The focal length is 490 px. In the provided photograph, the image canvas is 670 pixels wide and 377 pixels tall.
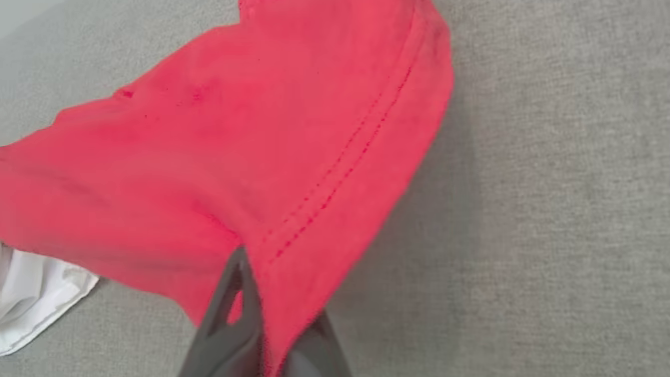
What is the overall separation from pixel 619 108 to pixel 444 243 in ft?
0.234

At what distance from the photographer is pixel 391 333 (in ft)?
0.605

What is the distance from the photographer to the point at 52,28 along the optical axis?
0.466 meters

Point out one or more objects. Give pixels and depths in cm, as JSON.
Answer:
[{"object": "garment", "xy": [237, 140], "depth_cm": 19.1}]

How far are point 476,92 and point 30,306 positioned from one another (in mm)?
276

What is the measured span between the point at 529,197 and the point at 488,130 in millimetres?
30

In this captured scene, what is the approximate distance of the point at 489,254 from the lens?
0.179 meters

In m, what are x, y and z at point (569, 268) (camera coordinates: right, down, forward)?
(0.073, 0.026, 0.168)

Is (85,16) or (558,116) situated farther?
(85,16)

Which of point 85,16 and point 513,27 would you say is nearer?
point 513,27

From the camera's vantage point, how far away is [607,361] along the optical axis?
0.511 ft

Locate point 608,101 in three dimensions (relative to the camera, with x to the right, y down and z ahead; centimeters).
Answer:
(9.0, -2.9, 18.2)

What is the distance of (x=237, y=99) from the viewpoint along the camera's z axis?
0.205 m

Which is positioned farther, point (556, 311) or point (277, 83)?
point (277, 83)

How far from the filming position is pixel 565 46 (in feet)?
0.643

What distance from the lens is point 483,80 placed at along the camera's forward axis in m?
0.204

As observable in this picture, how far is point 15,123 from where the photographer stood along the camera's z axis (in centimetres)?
40.5

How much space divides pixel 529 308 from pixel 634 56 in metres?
0.093
